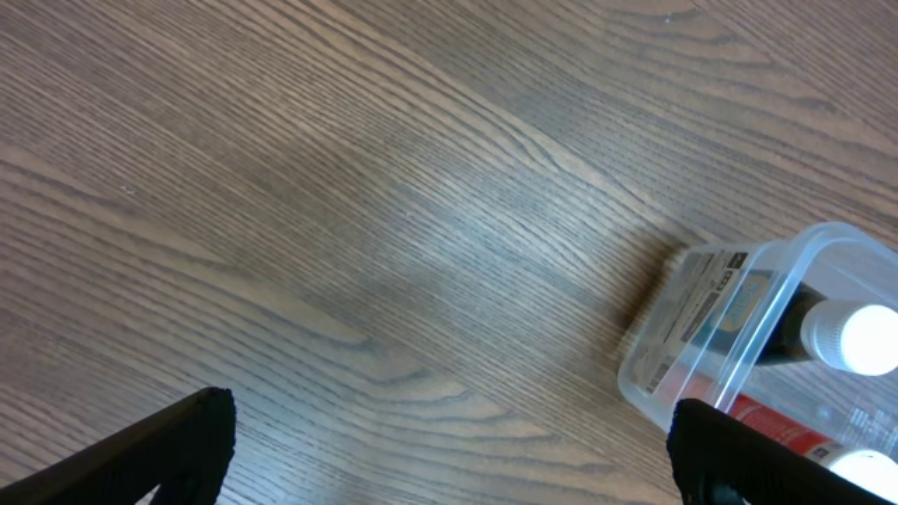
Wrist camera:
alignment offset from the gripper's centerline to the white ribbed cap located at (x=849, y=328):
right 16.2 centimetres, down 3.5 centimetres
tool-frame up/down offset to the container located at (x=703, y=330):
down 6.2 centimetres
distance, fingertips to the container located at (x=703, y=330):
18.3 centimetres
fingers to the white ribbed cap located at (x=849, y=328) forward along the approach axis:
8.0 centimetres
